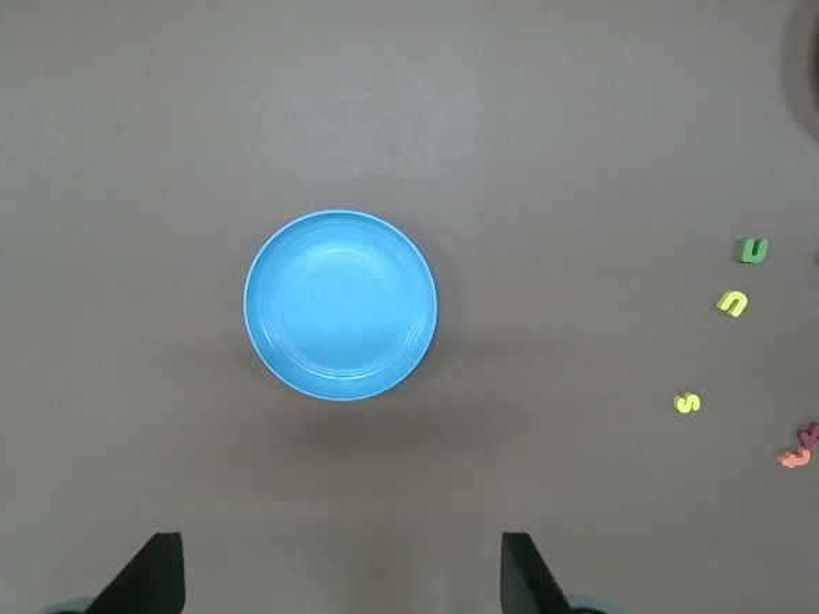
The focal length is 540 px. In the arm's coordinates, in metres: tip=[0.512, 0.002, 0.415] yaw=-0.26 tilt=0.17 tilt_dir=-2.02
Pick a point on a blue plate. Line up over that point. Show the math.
Blue plate: pixel (340, 302)
Where the gripper would land: (379, 301)
Offset right in the image ≈ -0.041 m
Offset up in the image ≈ -0.002 m
Image right, in the arm's axes = (cos(yaw), sin(yaw)) = (cos(-0.26), sin(-0.26)) = (0.966, -0.257)
Image up, in the arm's axes = (-sin(yaw), cos(yaw)) = (0.257, 0.966)
Move = offset right · image right + offset up · image up = -0.041 · (0.966, -0.257) + (-0.002) · (0.257, 0.966) = (-0.040, 0.009) m
Goal = tip + move = (0.512, 0.002) + (-0.040, 0.009) = (0.472, 0.011) m
Distance to move = √((-0.040)² + 0.009²) = 0.041 m
Lined up to begin with (within 0.02 m)? 0.041 ≥ 0.02, so no
